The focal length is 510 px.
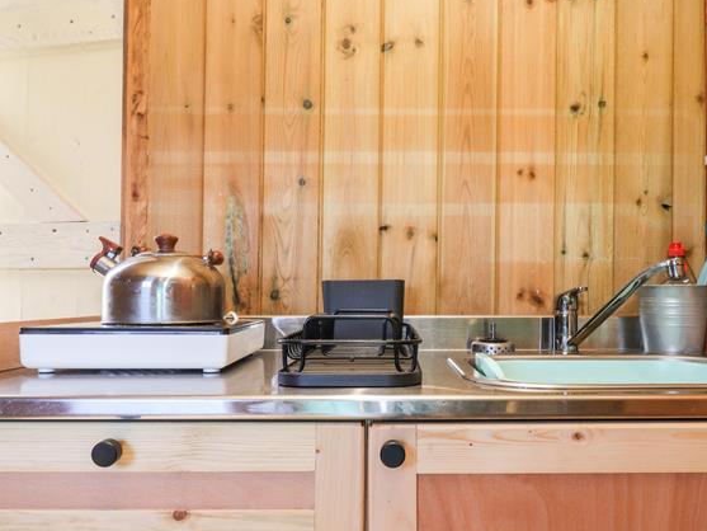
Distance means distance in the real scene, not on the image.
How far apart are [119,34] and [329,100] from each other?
61 centimetres

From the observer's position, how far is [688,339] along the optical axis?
43.5 inches

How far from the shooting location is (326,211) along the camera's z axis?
1.34 m

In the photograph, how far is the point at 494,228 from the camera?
1.31m

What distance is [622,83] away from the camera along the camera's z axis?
4.26 ft

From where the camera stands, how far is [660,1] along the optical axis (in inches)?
51.2

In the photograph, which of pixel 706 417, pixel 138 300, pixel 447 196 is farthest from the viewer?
pixel 447 196

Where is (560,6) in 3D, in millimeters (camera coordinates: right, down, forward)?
(546, -679, 1316)

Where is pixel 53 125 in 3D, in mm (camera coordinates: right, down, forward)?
(-825, -388, 1529)

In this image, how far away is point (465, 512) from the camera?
69cm

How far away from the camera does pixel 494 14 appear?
1.33m

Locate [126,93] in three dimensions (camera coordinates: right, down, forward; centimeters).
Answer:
(-58, -44, 141)

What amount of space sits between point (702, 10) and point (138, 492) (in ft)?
5.42

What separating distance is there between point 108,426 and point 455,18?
1213 mm

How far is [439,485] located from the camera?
70 cm

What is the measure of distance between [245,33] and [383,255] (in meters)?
0.68

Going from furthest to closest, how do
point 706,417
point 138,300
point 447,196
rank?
1. point 447,196
2. point 138,300
3. point 706,417

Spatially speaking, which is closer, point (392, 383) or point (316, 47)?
point (392, 383)

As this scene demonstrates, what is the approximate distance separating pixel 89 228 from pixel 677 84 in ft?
5.33

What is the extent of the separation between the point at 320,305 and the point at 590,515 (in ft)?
2.69

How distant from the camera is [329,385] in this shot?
30.0 inches

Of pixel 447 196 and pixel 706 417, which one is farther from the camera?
pixel 447 196

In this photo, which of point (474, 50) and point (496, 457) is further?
point (474, 50)
